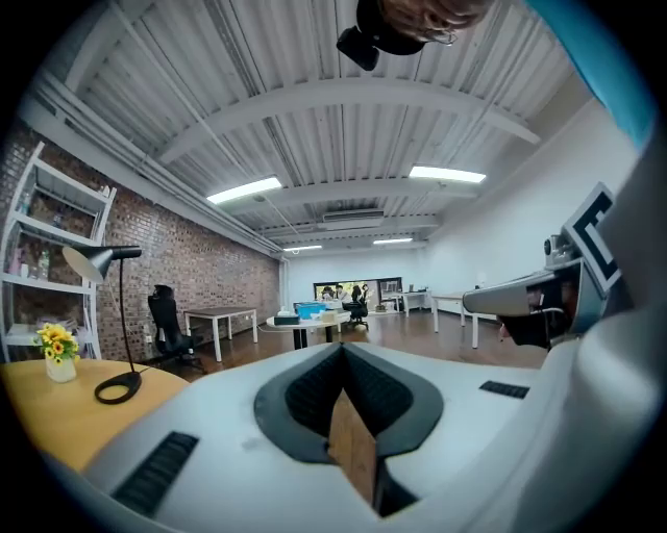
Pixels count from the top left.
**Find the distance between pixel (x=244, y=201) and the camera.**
2.88m

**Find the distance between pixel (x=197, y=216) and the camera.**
2.45m

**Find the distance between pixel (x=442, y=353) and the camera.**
1.85m

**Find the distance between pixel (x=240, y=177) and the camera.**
2.32m

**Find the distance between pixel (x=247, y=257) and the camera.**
4.27m

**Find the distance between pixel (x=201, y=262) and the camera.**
2.60m

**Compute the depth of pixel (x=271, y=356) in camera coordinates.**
2.31m

